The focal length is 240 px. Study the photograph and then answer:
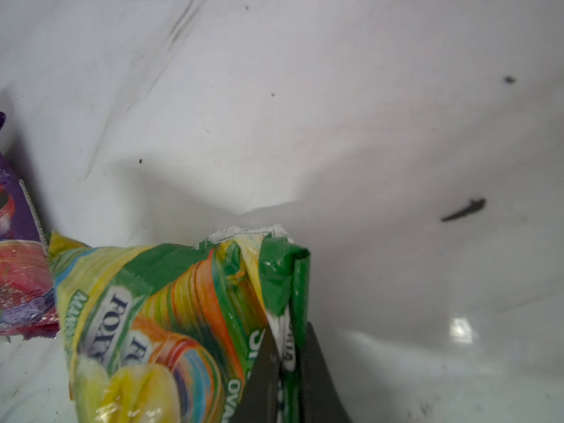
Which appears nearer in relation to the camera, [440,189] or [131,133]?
[440,189]

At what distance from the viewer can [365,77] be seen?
0.076m

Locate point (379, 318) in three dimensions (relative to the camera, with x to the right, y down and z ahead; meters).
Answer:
(0.039, 0.040, 0.096)

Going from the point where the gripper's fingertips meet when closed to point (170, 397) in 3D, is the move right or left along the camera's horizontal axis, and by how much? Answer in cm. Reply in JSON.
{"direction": "left", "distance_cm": 3.9}

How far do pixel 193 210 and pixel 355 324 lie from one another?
89 mm

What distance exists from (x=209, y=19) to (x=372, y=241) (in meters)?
0.105

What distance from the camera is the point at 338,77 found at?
0.261ft

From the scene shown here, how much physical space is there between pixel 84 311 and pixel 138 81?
10.0cm

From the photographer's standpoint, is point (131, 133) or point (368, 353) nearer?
point (368, 353)

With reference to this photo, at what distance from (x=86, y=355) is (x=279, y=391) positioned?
0.269 feet

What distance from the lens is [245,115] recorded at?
96 millimetres

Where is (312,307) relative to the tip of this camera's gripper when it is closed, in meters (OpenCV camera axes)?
(0.013, -0.006, 0.010)

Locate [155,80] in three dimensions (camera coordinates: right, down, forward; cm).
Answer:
(-6.0, -5.8, 11.1)

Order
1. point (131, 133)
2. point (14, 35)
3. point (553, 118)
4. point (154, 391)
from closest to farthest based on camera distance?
point (553, 118), point (154, 391), point (131, 133), point (14, 35)

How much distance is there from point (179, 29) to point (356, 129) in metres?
0.087

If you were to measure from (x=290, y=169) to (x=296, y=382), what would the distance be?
6.8cm

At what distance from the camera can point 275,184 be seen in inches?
3.87

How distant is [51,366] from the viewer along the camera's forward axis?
232 millimetres

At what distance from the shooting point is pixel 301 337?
79 mm

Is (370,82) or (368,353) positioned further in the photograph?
(368,353)

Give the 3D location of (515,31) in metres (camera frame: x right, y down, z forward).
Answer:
(0.063, -0.046, 0.060)

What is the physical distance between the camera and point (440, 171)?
0.245 ft

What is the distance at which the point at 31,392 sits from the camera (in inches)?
10.53

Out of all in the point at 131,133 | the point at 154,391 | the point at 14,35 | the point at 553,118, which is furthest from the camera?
the point at 14,35

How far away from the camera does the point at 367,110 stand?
0.079 meters

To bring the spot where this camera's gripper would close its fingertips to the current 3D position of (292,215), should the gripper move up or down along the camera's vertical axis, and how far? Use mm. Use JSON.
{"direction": "up", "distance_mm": 45}

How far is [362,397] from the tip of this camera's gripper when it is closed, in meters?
0.048
